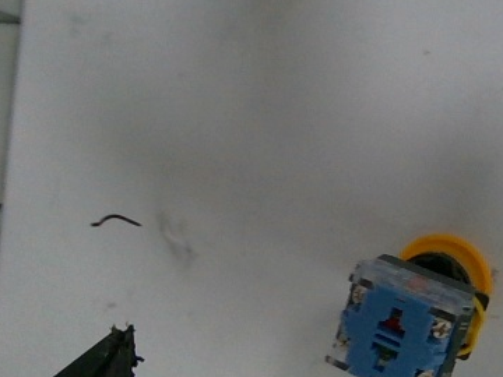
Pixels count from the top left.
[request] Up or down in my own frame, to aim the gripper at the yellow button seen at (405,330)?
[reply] Move the gripper down.
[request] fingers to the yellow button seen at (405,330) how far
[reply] I'd put it at 59 mm.
